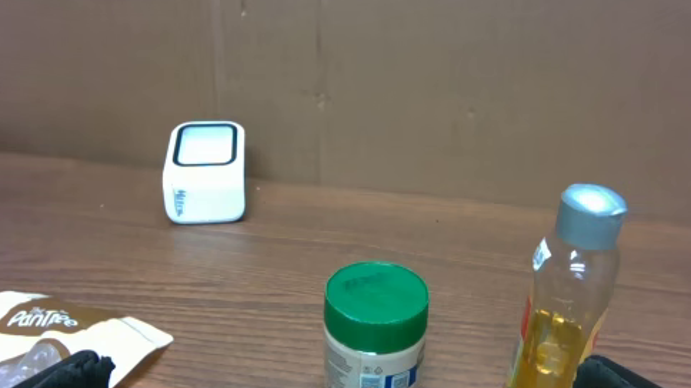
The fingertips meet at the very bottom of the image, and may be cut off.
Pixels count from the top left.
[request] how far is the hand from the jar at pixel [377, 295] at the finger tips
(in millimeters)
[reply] 191 mm.
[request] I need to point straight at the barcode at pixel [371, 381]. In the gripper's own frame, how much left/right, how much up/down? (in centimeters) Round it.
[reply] Right by 1 cm, down by 14 cm.
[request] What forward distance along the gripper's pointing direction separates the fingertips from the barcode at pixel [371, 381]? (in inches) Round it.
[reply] 5 in.
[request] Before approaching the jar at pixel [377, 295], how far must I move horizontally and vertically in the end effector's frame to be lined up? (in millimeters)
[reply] Right by 14 mm, down by 96 mm.
